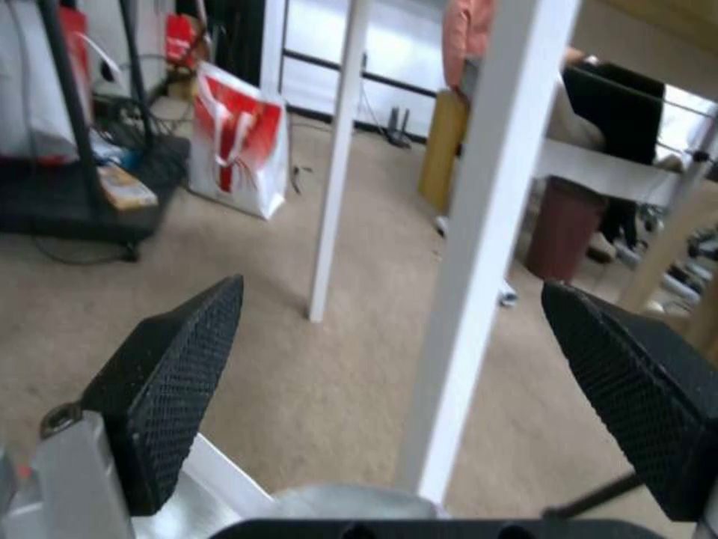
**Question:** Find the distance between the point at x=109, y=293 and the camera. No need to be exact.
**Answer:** 76 cm

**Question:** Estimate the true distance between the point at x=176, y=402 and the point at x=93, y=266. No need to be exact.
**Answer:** 93 cm

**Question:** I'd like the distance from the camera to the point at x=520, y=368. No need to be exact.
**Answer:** 92 cm

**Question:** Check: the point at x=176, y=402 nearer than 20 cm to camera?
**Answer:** Yes

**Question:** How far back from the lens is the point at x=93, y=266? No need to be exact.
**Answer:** 82 cm

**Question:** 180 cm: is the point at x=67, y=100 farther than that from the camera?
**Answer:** No

